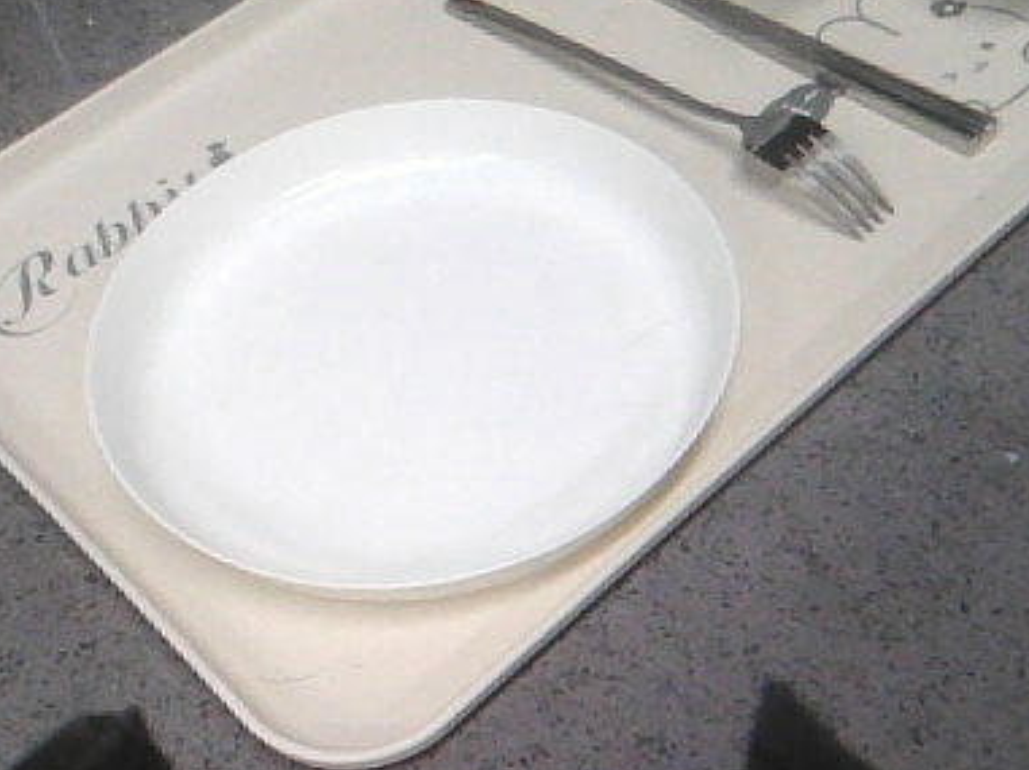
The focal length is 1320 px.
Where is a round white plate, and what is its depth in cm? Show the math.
Position in the image: (428, 336)
Edge pixels: (90, 381), (735, 316)
Apparent size = sqrt((735 - 90)^2 + (381 - 316)^2) = 648 px
Real size ≈ 18.0 cm
Distance from the camera = focal length * real size / apparent size = 1320 * 18.0 / 648 = 36.7 cm
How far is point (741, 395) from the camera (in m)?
0.363
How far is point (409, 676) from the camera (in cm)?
32.6
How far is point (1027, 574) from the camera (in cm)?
32.4
